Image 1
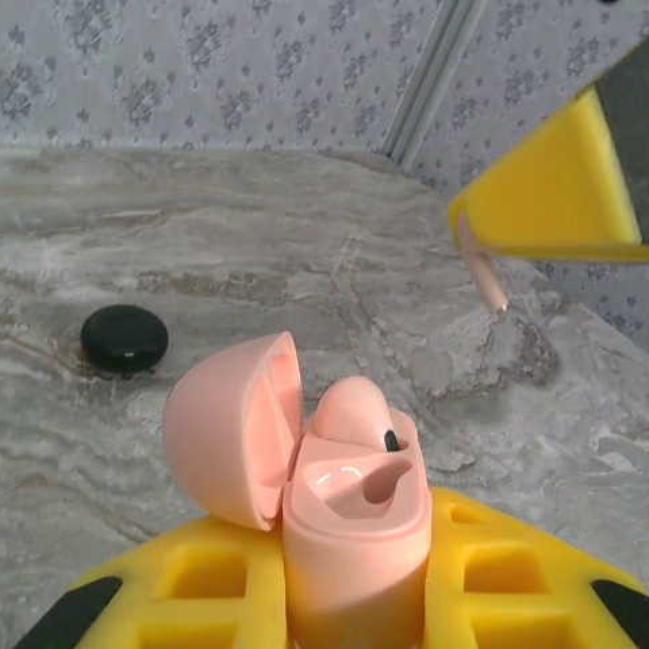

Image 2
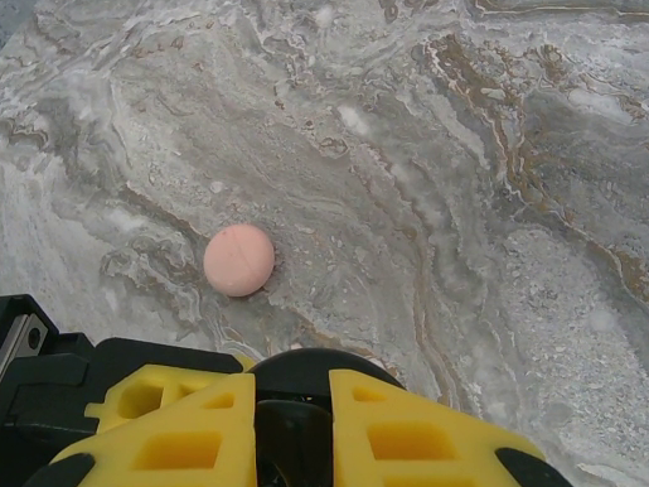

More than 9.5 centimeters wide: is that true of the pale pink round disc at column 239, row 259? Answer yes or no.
No

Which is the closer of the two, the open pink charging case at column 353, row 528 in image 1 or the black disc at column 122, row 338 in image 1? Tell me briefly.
That's the open pink charging case.

